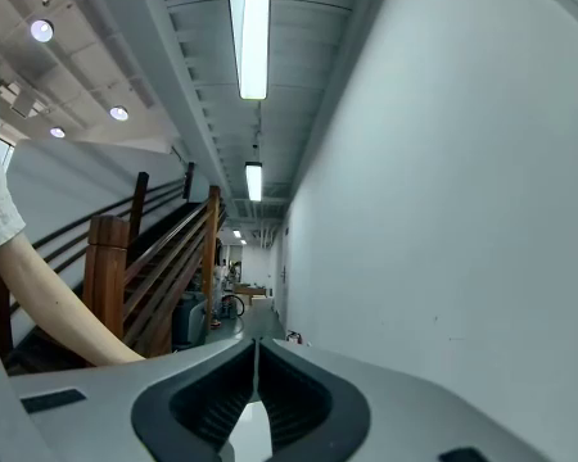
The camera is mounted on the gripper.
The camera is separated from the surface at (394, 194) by 65.7 cm.
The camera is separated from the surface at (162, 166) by 349.1 cm.
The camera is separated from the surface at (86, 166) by 158.7 cm.
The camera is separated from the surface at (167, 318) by 157.6 cm.
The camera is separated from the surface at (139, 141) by 469.5 cm.
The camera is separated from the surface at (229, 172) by 291.9 cm.
